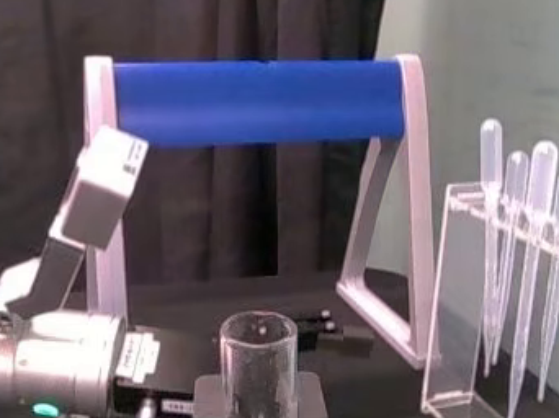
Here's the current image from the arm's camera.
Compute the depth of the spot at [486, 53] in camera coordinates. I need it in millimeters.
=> 1034 millimeters.
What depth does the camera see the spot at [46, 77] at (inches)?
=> 41.8 inches.
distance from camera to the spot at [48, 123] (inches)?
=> 42.7 inches.
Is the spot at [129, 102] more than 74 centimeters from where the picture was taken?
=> No.
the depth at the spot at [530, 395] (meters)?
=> 0.552 meters.
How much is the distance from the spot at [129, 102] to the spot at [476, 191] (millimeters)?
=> 264 millimeters.
